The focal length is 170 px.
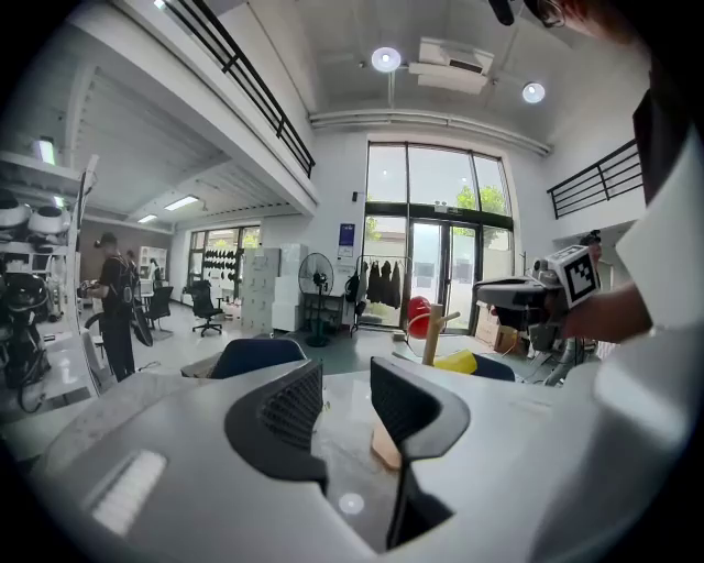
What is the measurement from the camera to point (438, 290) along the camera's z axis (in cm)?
325.7

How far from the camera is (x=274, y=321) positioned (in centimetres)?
301.2

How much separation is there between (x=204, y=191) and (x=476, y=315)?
6.305 meters

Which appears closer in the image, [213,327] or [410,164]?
[213,327]

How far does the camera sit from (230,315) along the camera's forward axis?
11.759ft

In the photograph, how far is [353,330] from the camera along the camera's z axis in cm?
327.3

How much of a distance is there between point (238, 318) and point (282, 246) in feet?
6.997

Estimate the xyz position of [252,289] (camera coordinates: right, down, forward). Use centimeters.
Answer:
(-196.5, 23.7, 316.7)

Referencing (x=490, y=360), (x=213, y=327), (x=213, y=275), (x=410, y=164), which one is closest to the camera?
(x=490, y=360)

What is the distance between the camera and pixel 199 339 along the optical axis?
7.838 feet

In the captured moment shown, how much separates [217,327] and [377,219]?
426.9 cm

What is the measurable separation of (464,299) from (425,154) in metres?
3.587

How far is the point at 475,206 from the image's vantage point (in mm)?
3079

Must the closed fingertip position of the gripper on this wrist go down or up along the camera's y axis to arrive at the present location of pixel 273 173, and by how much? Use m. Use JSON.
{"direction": "up", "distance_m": 1.468}

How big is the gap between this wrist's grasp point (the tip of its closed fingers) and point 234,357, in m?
0.666

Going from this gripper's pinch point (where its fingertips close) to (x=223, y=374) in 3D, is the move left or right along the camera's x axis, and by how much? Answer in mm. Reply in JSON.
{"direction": "left", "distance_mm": 471}

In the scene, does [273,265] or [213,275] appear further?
[213,275]

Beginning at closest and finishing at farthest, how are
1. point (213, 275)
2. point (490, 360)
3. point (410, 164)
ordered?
1. point (490, 360)
2. point (410, 164)
3. point (213, 275)

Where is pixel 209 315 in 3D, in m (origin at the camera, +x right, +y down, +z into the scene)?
(-2.848, 0.762, 2.817)

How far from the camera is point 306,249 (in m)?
3.335

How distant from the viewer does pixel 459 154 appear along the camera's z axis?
3.168m

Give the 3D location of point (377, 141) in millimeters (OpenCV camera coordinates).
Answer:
(776, -3482, 3463)

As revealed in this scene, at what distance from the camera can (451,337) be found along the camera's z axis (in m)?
3.046

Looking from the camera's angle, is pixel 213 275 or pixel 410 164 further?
pixel 213 275

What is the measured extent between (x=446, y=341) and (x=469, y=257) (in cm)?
186.9

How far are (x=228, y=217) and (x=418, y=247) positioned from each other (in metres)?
4.869

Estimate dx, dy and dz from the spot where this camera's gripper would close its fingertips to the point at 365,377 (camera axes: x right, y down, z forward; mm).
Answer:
(63, 328, 468)
